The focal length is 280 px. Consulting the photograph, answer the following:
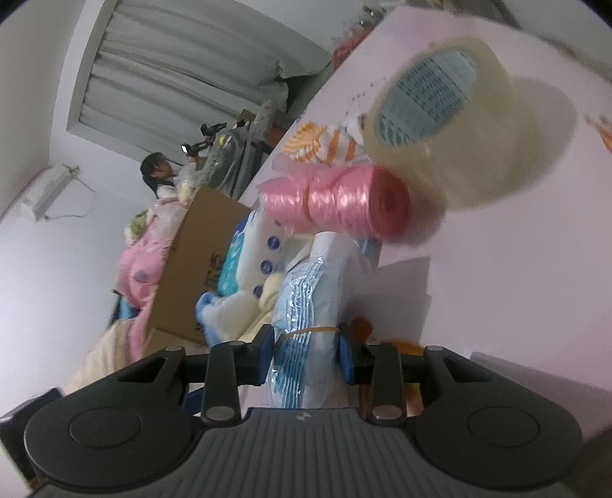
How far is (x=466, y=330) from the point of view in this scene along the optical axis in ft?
0.37

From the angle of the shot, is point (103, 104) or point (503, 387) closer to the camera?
point (503, 387)

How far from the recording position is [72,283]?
80.78 inches

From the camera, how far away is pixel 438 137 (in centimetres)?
10.4

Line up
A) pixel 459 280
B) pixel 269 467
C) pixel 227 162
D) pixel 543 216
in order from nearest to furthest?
1. pixel 269 467
2. pixel 543 216
3. pixel 459 280
4. pixel 227 162

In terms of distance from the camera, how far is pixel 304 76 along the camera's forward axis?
2.67 m

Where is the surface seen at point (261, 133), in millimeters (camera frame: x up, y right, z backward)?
(731, -244, -1487)

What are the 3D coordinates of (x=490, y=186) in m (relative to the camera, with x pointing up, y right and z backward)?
(0.037, 0.091, -0.115)

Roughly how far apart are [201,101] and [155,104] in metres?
0.55

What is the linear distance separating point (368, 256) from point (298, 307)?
0.08 meters

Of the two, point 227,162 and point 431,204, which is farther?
point 227,162

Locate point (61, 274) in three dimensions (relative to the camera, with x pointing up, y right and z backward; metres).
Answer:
(-0.115, -2.330, -2.006)

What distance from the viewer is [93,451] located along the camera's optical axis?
0.03 metres

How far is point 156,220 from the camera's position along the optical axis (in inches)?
40.17

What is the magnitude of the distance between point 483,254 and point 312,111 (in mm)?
419

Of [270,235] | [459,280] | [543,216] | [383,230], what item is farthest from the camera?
[270,235]

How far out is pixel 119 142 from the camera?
2648 mm

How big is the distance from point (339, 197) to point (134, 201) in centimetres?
355.3

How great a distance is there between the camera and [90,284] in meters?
2.17

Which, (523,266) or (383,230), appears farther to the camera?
(383,230)

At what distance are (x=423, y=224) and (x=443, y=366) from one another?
0.11 m

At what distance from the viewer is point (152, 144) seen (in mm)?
2836

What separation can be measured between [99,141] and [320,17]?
8.841 feet
